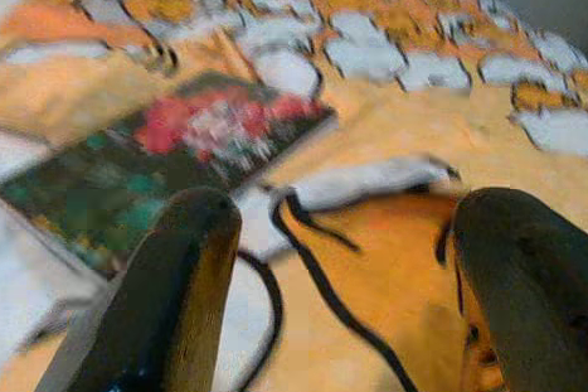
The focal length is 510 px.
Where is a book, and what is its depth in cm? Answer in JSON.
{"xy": [91, 199], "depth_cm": 31.4}
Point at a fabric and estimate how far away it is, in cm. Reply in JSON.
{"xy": [356, 364], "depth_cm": 21.1}
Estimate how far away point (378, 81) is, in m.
0.569
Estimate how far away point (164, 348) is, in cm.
5.9
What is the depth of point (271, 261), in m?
0.240
